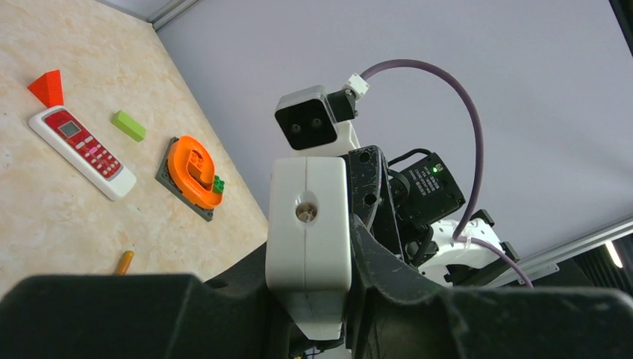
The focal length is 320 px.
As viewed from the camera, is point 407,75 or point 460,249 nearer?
point 460,249

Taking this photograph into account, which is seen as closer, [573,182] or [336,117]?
[336,117]

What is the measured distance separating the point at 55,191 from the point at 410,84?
722mm

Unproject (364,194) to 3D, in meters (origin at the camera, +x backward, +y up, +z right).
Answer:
(-0.213, -0.010, 0.028)

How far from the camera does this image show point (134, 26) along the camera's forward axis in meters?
0.709

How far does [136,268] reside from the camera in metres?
0.412

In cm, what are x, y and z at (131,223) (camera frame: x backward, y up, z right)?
(-44.0, -6.0, -26.2)

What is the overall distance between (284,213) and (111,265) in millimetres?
398

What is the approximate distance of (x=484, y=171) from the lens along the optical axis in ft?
2.685

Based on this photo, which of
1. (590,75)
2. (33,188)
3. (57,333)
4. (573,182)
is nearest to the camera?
(57,333)

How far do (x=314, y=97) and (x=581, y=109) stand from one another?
0.819 metres

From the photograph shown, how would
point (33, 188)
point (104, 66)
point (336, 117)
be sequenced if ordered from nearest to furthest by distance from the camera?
point (336, 117), point (33, 188), point (104, 66)

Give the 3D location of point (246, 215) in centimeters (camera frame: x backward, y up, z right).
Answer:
(-76.1, -8.3, -17.7)

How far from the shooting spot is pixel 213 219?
62.5 cm

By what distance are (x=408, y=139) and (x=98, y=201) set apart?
0.669 meters

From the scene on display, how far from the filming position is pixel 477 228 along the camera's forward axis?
0.472 m

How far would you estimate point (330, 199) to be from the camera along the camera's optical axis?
0.084m

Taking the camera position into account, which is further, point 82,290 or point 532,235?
point 532,235

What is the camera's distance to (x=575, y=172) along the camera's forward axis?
79.1cm

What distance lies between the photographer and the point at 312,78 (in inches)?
32.28

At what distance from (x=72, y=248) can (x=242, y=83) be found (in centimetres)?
59.6

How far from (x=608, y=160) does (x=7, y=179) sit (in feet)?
3.660

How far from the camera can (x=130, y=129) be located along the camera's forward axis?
1.682 ft
